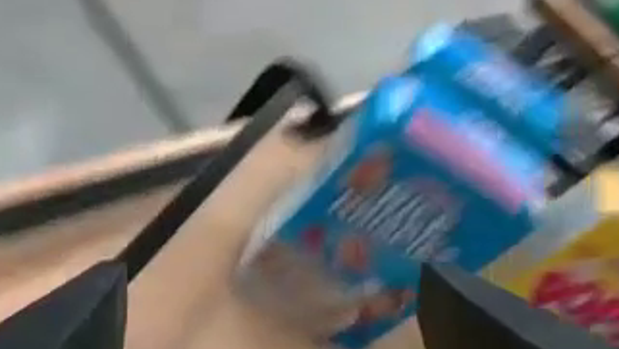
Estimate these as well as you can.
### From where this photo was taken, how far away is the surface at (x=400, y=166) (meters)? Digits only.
0.241

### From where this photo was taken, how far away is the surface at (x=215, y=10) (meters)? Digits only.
2.388

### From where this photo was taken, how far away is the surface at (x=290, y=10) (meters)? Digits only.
2.701

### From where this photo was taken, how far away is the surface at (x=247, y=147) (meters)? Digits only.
0.333

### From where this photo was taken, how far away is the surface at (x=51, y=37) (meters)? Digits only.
1.795

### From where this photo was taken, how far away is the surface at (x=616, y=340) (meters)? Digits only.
0.326

